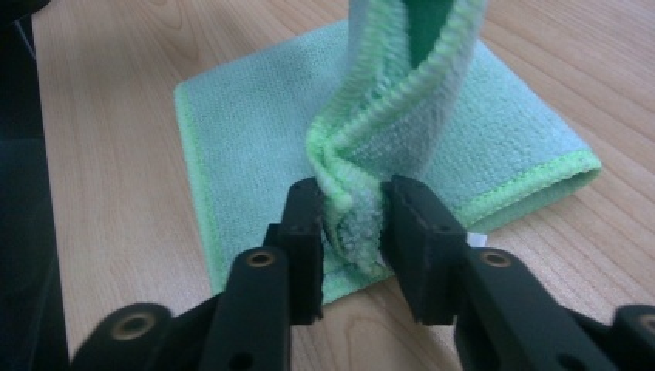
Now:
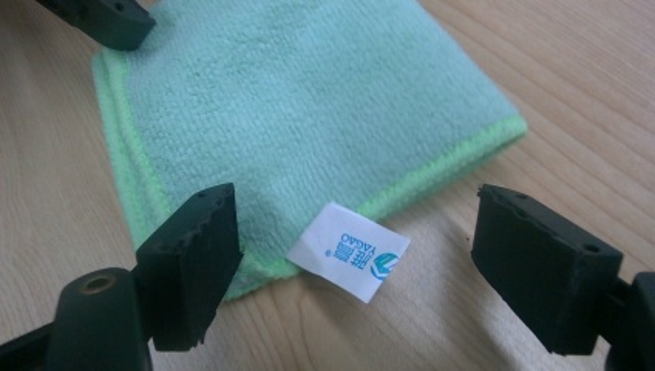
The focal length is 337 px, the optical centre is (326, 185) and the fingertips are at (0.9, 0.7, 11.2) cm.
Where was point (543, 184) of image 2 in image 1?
[619, 229]
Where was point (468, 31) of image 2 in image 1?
[535, 61]
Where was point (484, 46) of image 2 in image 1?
[553, 77]
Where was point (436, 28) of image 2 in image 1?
[506, 67]
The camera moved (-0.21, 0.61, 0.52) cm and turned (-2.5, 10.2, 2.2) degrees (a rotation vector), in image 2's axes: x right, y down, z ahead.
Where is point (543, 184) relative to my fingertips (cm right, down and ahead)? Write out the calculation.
In image 1: (619, 229)
Lens distortion: small, but there's too little parallax to triangulate reliably
Depth by eye ≈ 11.7 cm
Right of the camera = (x - centre x) × depth / focal length = (543 - 326) × 11.7 / 337 = 7.5 cm
Down from the camera = (y - centre y) × depth / focal length = (184 - 185) × 11.7 / 337 = 0.0 cm
From the fingertips = (right, down, depth) - fingertips = (7.5, 0.0, 11.7) - (0.9, 0.7, 11.2) = (6.6, -0.7, 0.5) cm
Between the fingers? no
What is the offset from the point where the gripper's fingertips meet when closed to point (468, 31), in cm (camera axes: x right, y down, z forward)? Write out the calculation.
In image 1: (535, 61)
Lens distortion: small
Without the rotation = (535, 61) rotated by (2.5, -10.2, -2.2) degrees = (457, 49)
Disparity in y = 49 - 31 = 18 px
Pixels from centre = 49 - 185 = -136 px
Depth = (focal length × move down - pixels from centre × move ahead) / disparity = (337 × 0.61 - (-136) × 0.52) / 18 = (205.57 - (-70.72)) / 18 = 276.29 / 18 = 15.3 cm
Right of the camera = (x - centre x) × depth / focal length = (468 - 326) × 15.3 / 337 = 6.4 cm
Down from the camera = (y - centre y) × depth / focal length = (31 - 185) × 15.3 / 337 = -7.0 cm
From the fingertips = (right, down, depth) - fingertips = (6.4, -7.0, 15.3) - (0.9, 0.7, 11.2) = (5.5, -7.7, 4.1) cm
Between the fingers? no
